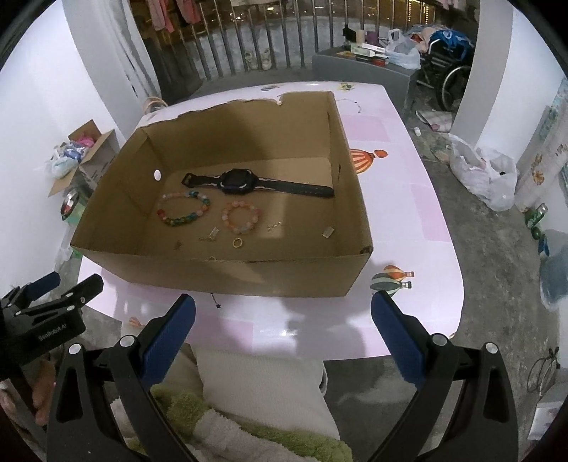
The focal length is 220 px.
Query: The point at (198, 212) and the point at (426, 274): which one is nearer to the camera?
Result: The point at (426, 274).
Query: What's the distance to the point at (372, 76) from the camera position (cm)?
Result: 78.7 cm.
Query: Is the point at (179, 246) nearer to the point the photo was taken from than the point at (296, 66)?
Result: Yes.
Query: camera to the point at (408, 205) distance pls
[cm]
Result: 25.8 cm.
